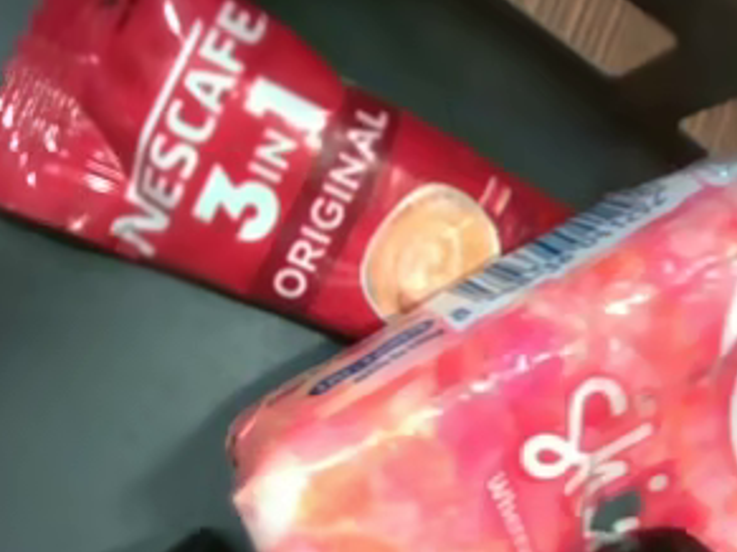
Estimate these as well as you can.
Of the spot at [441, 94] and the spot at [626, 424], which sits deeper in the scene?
the spot at [441, 94]
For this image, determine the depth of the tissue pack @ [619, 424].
roughly 8.0 cm
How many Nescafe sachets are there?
Just one.
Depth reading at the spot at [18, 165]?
roughly 9.2 cm
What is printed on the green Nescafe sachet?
The sachet is red; it says "3 in 1 Original".
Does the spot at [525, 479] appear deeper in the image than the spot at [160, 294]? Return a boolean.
false
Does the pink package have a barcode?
Yes, there is a barcode along its edge.
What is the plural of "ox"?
Oxen.
